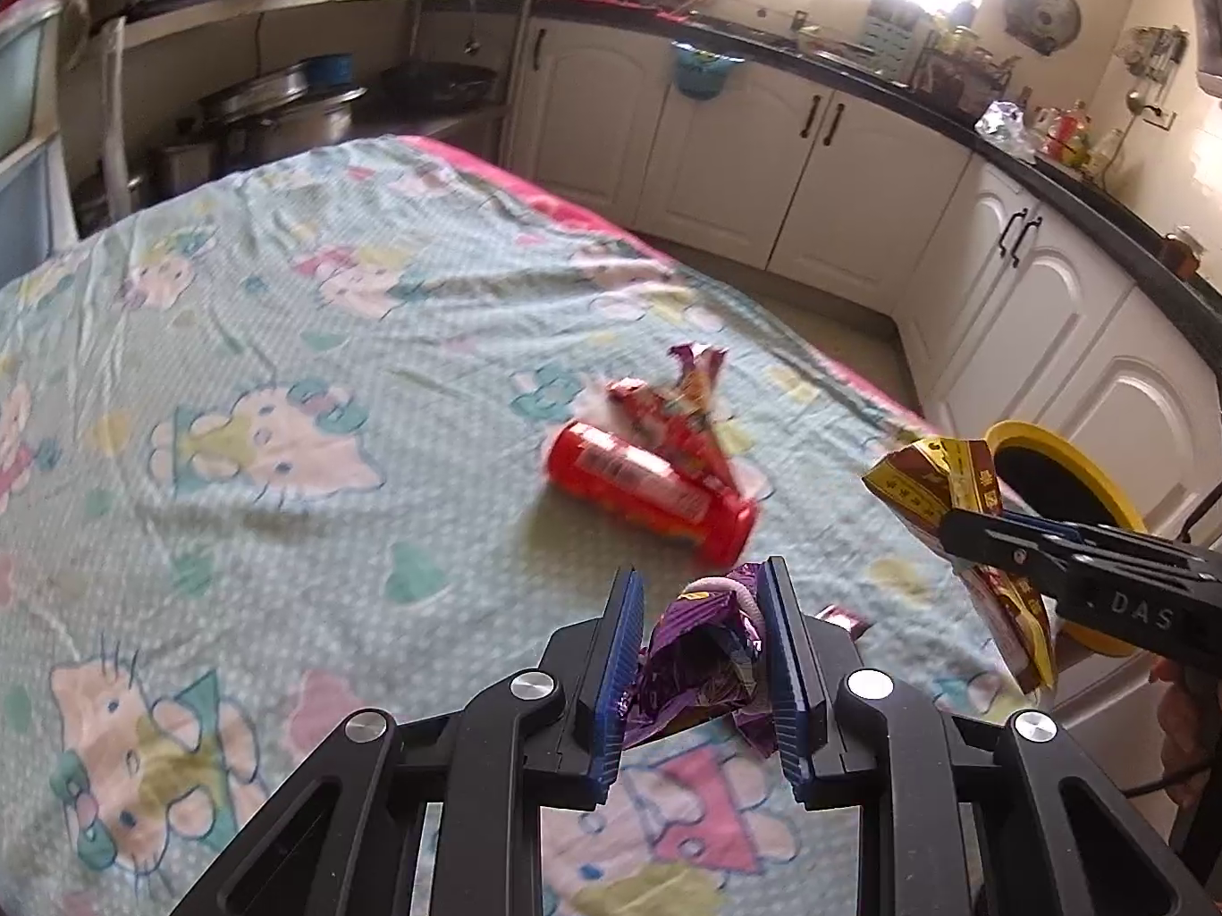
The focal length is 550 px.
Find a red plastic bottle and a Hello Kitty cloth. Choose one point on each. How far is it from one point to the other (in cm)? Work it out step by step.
Red plastic bottle: pixel (596, 466), depth ≈ 22.4 cm
Hello Kitty cloth: pixel (269, 418), depth ≈ 21.2 cm
Offset in the image plane ≈ 17.0 cm
Depth offset = 22.4 − 21.2 = 1.2 cm
Distance = √(offset in the image plane² + depth offset²) = √(17.0² + 1.2²) = 17.0 cm
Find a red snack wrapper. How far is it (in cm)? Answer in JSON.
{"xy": [671, 422], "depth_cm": 25.0}
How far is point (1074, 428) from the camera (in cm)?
69.4
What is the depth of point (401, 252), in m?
0.34
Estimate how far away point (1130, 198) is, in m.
1.16
